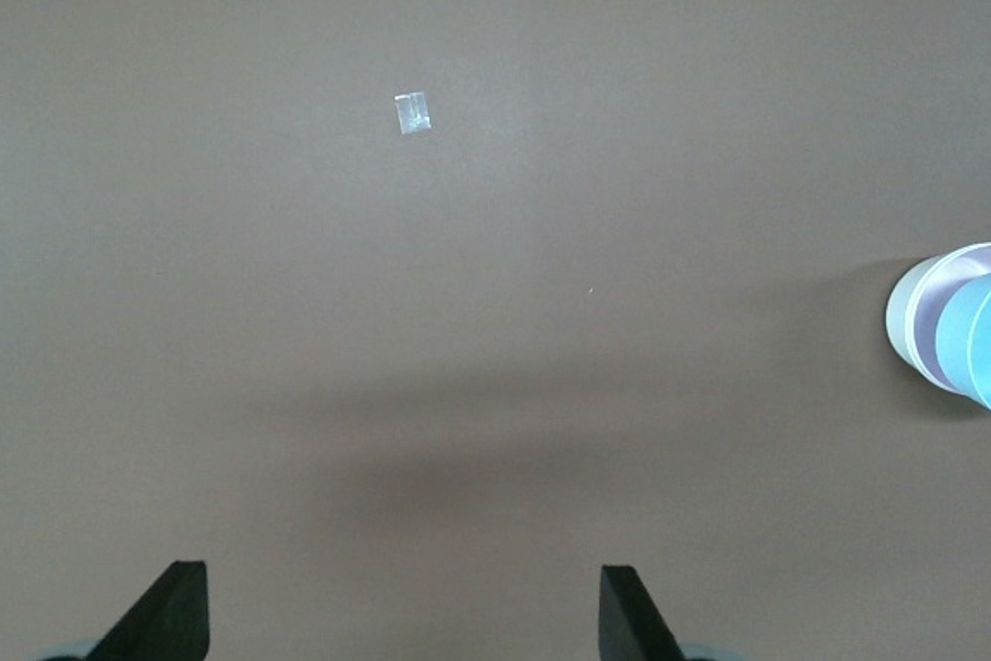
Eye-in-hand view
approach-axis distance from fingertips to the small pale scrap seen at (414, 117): 39 cm
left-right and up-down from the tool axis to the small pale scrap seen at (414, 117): 2 cm to the left, 20 cm up
